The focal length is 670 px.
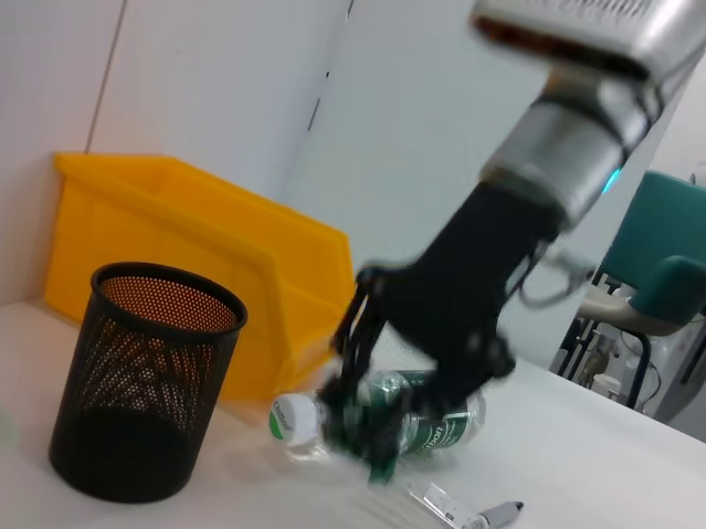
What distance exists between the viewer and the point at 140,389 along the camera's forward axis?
335mm

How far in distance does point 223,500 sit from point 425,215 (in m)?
0.542

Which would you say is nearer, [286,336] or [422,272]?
[422,272]

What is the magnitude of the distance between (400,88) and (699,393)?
1.628 metres

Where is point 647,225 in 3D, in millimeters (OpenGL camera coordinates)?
(742, 97, -1718)

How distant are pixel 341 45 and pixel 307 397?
0.562 m

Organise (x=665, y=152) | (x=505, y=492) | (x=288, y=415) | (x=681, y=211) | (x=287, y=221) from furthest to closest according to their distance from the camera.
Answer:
(x=665, y=152), (x=681, y=211), (x=287, y=221), (x=505, y=492), (x=288, y=415)

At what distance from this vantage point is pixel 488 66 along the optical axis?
803mm

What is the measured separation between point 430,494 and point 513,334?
0.420 m

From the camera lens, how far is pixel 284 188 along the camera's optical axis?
89.7cm

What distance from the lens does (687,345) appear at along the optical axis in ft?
6.482

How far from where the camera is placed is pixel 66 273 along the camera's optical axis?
0.503 meters

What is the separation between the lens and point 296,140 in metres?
0.868

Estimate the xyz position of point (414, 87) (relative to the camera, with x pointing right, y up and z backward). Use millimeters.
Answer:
(76, 218, -835)

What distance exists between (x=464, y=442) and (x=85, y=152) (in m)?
0.364

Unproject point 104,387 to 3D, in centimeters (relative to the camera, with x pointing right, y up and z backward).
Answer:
(-12.4, -6.1, -33.6)

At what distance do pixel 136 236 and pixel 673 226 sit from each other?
151.9 centimetres

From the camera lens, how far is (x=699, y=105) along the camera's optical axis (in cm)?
217.7

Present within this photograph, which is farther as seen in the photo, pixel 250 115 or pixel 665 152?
pixel 665 152

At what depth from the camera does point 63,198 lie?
19.29 inches

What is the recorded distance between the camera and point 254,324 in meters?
0.448

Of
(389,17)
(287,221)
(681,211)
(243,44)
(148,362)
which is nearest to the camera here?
(148,362)

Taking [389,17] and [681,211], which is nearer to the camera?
[389,17]
